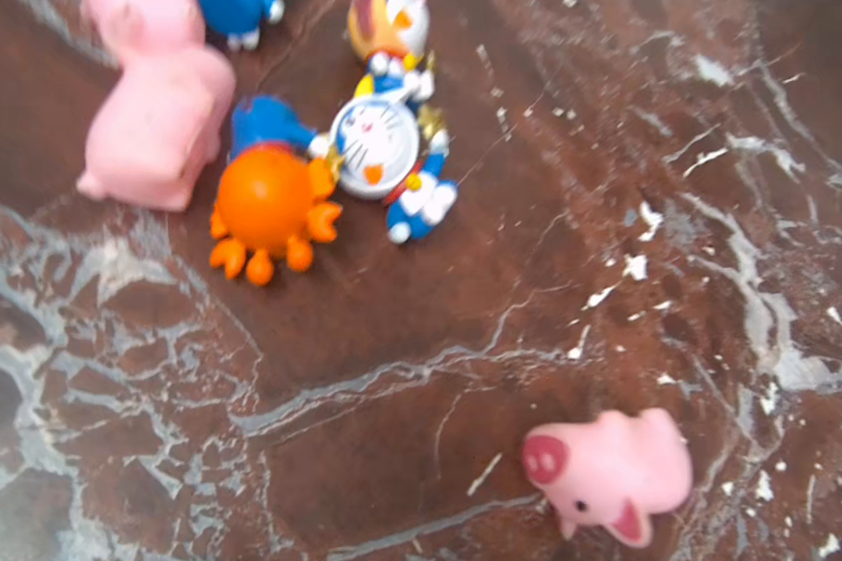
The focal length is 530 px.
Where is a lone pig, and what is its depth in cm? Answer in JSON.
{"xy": [610, 475], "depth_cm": 13.5}
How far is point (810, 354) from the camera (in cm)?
20.8
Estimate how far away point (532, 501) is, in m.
0.16
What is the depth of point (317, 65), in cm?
19.2
